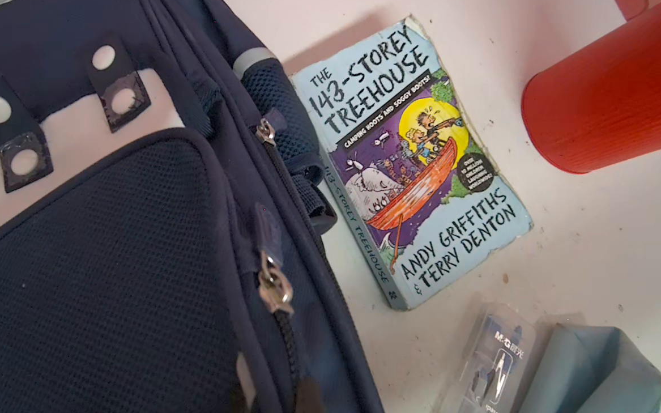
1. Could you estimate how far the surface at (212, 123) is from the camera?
about 16.9cm
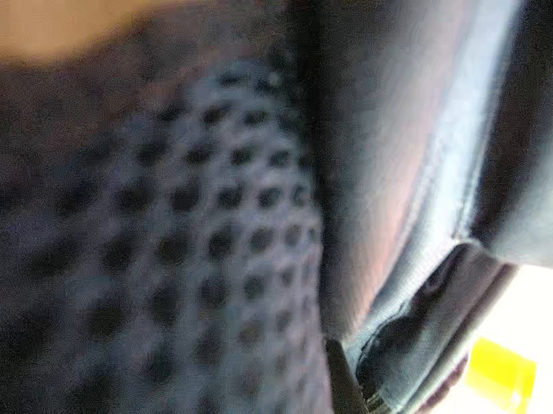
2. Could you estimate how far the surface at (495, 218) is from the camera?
about 6.0cm
